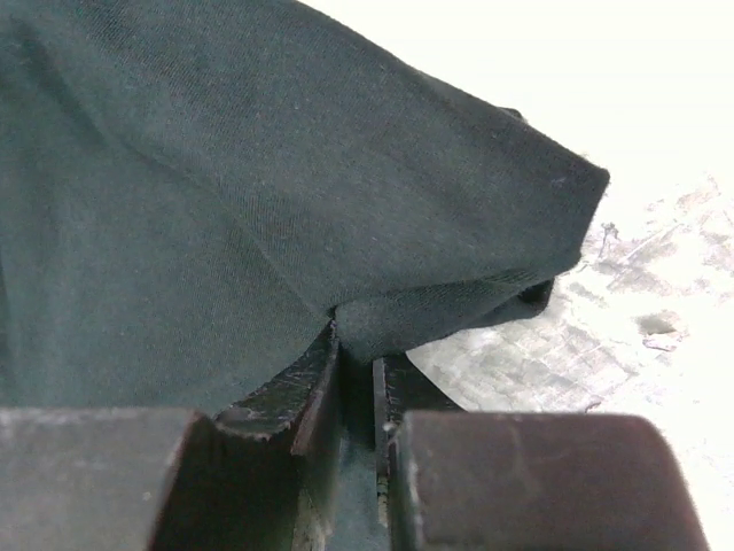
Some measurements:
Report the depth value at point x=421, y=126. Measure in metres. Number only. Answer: 0.122
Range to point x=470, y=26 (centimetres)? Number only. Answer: 11.8
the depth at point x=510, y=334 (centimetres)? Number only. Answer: 14.0
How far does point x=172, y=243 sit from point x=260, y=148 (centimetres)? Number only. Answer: 5.6
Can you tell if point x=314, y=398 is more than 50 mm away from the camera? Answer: Yep
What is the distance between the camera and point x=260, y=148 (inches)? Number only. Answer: 5.2
